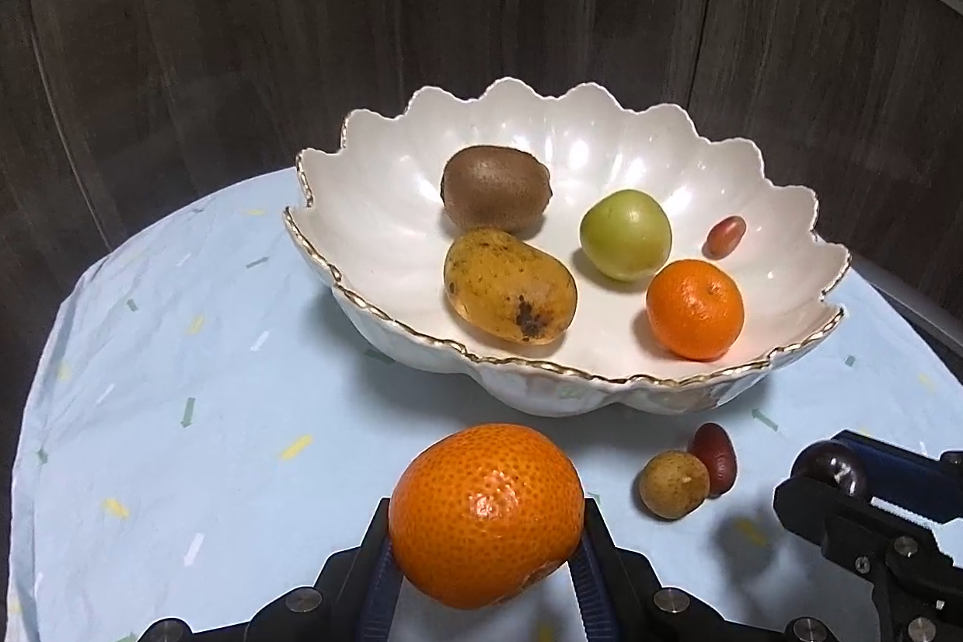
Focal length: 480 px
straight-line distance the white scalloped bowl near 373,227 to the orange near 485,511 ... 0.205 m
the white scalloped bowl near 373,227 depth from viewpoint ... 0.248 m
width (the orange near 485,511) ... 0.043 m
